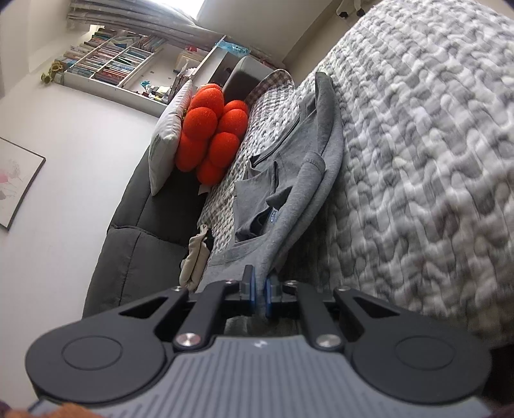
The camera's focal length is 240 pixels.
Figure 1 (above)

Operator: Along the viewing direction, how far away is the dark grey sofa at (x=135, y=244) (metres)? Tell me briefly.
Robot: About 0.914 meters.
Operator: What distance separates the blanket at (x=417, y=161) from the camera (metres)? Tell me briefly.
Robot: Estimated at 0.165 meters.
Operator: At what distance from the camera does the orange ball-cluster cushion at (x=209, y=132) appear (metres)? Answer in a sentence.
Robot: It's 0.812 meters away.
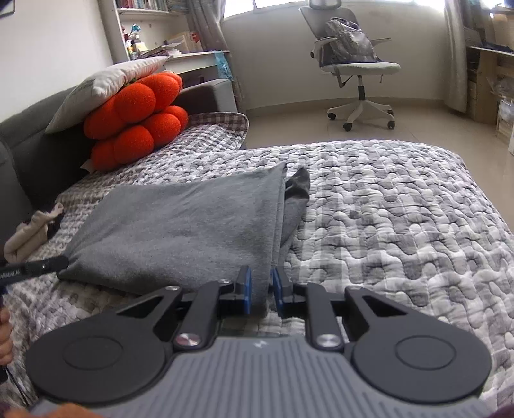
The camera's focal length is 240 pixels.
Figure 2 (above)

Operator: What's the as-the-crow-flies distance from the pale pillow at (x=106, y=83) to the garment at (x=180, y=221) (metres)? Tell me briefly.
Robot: Around 0.575 meters.
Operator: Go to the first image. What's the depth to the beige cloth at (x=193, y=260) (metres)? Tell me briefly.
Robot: About 0.717 meters.
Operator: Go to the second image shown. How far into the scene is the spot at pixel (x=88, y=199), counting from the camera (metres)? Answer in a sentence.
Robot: It's about 0.494 meters away.
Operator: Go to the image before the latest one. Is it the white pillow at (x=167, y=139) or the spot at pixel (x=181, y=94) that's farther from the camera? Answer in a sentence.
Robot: The spot at pixel (x=181, y=94) lies farther out.
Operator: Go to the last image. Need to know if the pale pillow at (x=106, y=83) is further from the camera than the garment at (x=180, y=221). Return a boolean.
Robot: True
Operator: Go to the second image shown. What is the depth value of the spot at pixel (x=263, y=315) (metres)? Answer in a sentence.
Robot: Its depth is about 0.157 meters.
